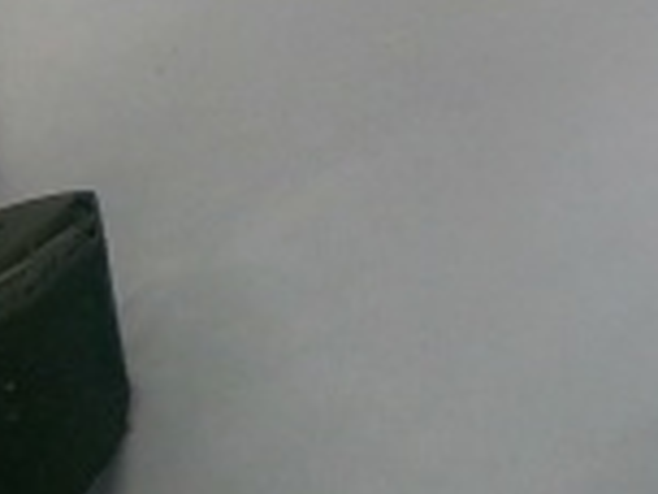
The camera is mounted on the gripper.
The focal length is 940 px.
- Depth-wise, the surface at (93, 357) or the surface at (119, 123): which comes first?
- The surface at (93, 357)
- Find the distance between the surface at (279, 127) and the camera.
- 113 mm
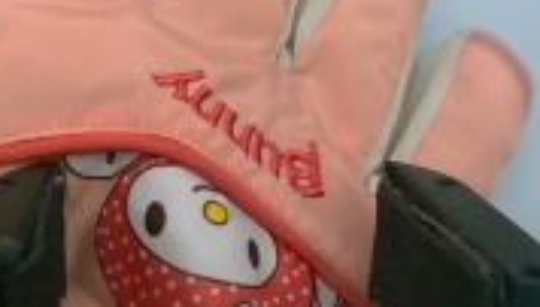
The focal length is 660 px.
- Depth-wise, the surface at (486, 1) or the surface at (414, 244): which comes first?
- The surface at (414, 244)
- Find the distance between the surface at (83, 168) and the camera.
- 97 mm
